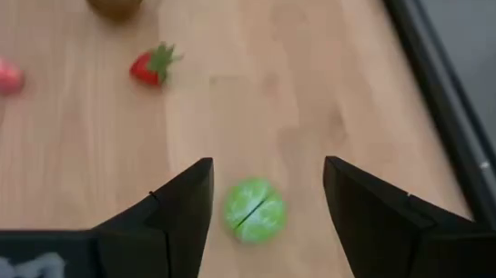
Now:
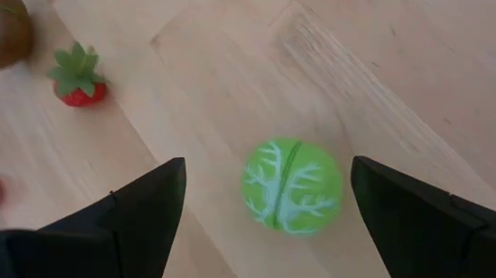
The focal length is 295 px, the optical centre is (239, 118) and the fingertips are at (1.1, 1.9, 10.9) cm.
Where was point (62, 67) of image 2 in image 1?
[156, 54]
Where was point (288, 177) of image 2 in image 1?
[264, 201]
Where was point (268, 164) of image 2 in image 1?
[258, 189]
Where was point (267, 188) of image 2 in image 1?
[250, 201]
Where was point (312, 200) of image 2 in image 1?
[270, 220]
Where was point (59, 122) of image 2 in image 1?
[108, 77]
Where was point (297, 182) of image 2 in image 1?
[268, 206]
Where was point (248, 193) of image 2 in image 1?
[235, 199]
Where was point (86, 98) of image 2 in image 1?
[154, 79]
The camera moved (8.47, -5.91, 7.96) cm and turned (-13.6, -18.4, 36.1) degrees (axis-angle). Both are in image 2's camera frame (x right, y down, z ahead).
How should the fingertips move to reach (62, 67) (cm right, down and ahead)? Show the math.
In image 1: (156, 54)
Lens distortion: small
Corrected for the turn = (156, 54) rotated by (13.6, 18.4, -36.1) degrees = (202, 20)
Disparity in x = 202 − 62 = 140 px
Pixels from centre = 202 − 239 = -37 px
Depth = (focal length × move right − pixels from centre × move ahead) / disparity = (295 × 8.47 − (-37) × 7.96) / 140 = (2498.65 − (-294.52)) / 140 = 2793.17 / 140 = 20.0 cm
Right of the camera = (x − centre x) × depth / focal length = (62 − 239) × 20.0 / 295 = -12.0 cm
Down from the camera = (y − centre y) × depth / focal length = (67 − 118) × 20.0 / 295 = -3.5 cm
Offset = (right, down, depth) − fingertips = (-12.0, -3.5, 20.0) − (1.1, 1.9, 10.9) = (-13.1, -5.4, 9.1) cm
Is that point where the fingertips would close? no
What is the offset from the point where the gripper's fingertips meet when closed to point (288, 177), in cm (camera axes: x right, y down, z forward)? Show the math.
In image 1: (264, 201)
Lens distortion: small
Corrected for the turn = (264, 201) rotated by (13.6, 18.4, -36.1) degrees = (384, 74)
Disparity in y = 74 − 177 = -103 px
Pixels from centre = 74 − 118 = -44 px
Depth = (focal length × move down − pixels from centre × move ahead) / disparity = (295 × (-5.91) − (-44) × 7.96) / (-103) = (-1743.45 − (-350.24)) / (-103) = -1393.21 / (-103) = 13.5 cm
Right of the camera = (x − centre x) × depth / focal length = (288 − 239) × 13.5 / 295 = 2.2 cm
Down from the camera = (y − centre y) × depth / focal length = (177 − 118) × 13.5 / 295 = 2.7 cm
Offset = (right, down, depth) − fingertips = (2.2, 2.7, 13.5) − (1.1, 1.9, 10.9) = (1.1, 0.8, 2.6) cm
Is that point where the fingertips would close? no
